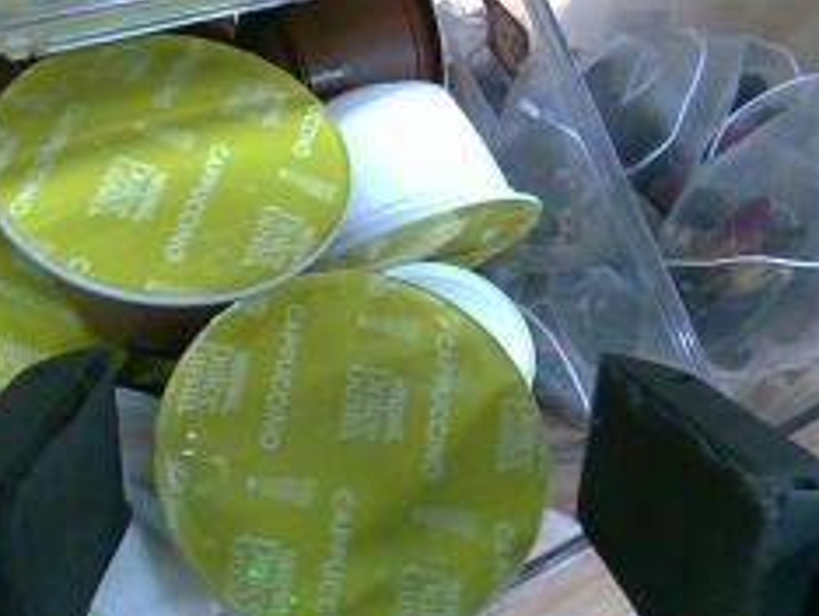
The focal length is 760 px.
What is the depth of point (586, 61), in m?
0.181
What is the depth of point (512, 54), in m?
0.169
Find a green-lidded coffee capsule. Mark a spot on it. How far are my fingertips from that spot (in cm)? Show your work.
Where the fingertips would meet: at (372, 430), depth ≈ 11.2 cm
Green-lidded coffee capsule: at (351, 463), depth ≈ 10.1 cm
Ahead = object depth − fingertip depth = 10.1 − 11.2 = -1.1 cm
Right of the fingertips ≈ -0.4 cm
Down from the fingertips ≈ 0.4 cm
Total distance = √(ahead² + right² + down²) = √((-1.1)² + (-0.4)² + 0.4²) = 1.2 cm
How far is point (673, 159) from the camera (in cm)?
17.8
